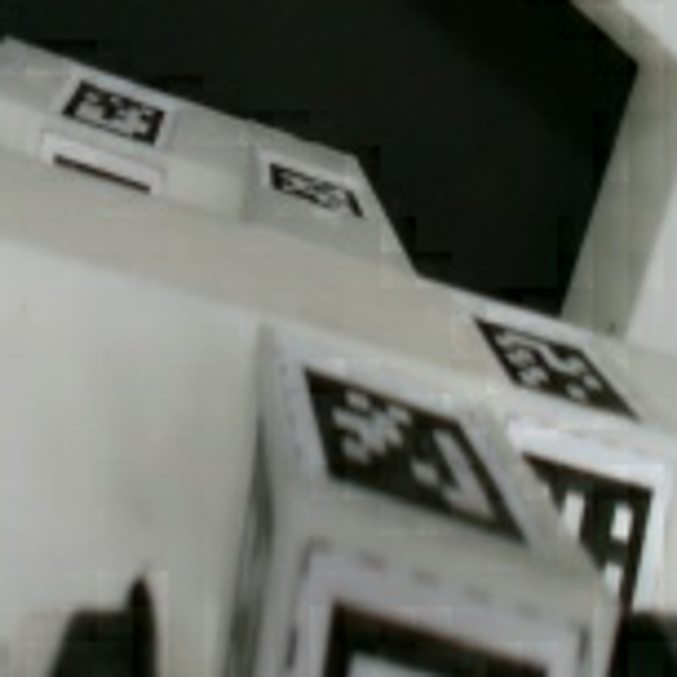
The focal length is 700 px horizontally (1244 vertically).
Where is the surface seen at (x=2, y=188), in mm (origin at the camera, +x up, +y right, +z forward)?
(12, -48, 98)

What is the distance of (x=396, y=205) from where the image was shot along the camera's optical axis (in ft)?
0.624

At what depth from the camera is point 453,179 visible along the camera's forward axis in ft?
0.628

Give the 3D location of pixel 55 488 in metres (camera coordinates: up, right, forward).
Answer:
(-0.011, -0.038, 0.094)

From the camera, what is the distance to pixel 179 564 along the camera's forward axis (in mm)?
97

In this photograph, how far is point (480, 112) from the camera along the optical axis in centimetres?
18.9

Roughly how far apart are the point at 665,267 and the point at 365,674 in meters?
0.134

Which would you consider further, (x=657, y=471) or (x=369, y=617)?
(x=657, y=471)

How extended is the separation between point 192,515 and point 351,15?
10.7 centimetres

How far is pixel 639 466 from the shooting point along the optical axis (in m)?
0.098

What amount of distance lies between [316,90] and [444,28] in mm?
35

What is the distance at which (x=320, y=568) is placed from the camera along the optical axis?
6.2cm

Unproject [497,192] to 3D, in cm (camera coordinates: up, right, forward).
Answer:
(2.3, 4.4, 19.3)

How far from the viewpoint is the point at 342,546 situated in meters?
0.062

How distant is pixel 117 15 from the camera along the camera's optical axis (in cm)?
17.4

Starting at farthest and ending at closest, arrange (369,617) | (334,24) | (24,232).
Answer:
1. (334,24)
2. (24,232)
3. (369,617)

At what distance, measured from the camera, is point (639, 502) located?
0.323 ft

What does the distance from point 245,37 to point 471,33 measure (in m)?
0.060

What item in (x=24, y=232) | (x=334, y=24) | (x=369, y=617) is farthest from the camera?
(x=334, y=24)

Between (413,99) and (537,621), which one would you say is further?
(413,99)

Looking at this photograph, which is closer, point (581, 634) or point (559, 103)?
point (581, 634)
